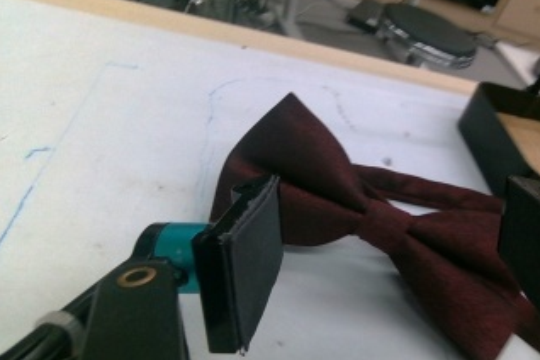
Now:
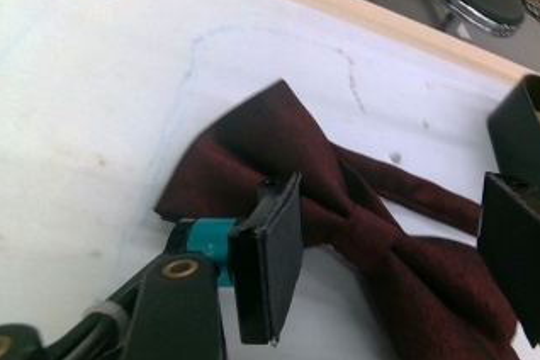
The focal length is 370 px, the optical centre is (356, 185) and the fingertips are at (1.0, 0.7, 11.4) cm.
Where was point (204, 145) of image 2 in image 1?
[234, 163]
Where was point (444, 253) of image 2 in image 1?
[454, 227]
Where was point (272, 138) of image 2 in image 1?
[291, 150]
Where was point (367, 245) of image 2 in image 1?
[386, 233]
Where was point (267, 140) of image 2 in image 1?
[287, 152]
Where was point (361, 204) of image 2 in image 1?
[376, 198]
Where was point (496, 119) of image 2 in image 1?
[464, 123]
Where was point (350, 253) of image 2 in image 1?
[374, 241]
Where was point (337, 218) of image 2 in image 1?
[355, 214]
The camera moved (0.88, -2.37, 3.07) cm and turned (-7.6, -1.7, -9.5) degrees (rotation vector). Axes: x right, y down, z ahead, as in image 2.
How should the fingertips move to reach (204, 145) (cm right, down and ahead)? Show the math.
Match in image 1: (234, 163)
Lens distortion: small
Corrected for the turn = (234, 163) rotated by (7.6, 1.7, 9.5) degrees = (253, 94)
Parallax in y = 94 - 145 = -51 px
Pixels from centre = 94 - 185 = -91 px
Depth = (focal length · move down - pixels from centre · move ahead) / parallax = (370 · (-2.37) - (-91) · 3.07) / (-51) = (-876.9 - (-279.37)) / (-51) = -597.53 / (-51) = 11.7 cm
Right of the camera = (x - centre x) · depth / focal length = (204 - 356) · 11.7 / 370 = -4.8 cm
Down from the camera = (y - centre y) · depth / focal length = (145 - 185) · 11.7 / 370 = -1.3 cm
From the fingertips = (right, down, depth) - fingertips = (-4.8, -1.3, 11.7) - (1.0, 0.7, 11.4) = (-5.8, -2.0, 0.3) cm
Would closing now pinch that exact spot? no
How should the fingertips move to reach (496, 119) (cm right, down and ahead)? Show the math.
Match in image 1: (464, 123)
Lens distortion: small
Corrected for the turn = (464, 123) rotated by (7.6, 1.7, 9.5) degrees = (493, 91)
Parallax in y = 91 - 119 = -28 px
Pixels from centre = 91 - 185 = -94 px
Depth = (focal length · move down - pixels from centre · move ahead) / parallax = (370 · (-2.37) - (-94) · 3.07) / (-28) = (-876.9 - (-288.58)) / (-28) = -588.32 / (-28) = 21.0 cm
Right of the camera = (x - centre x) · depth / focal length = (496 - 356) · 21.0 / 370 = 7.9 cm
Down from the camera = (y - centre y) · depth / focal length = (119 - 185) · 21.0 / 370 = -3.7 cm
From the fingertips = (right, down, depth) - fingertips = (7.9, -3.7, 21.0) - (1.0, 0.7, 11.4) = (6.9, -4.4, 9.6) cm
Would closing now pinch that exact spot? no
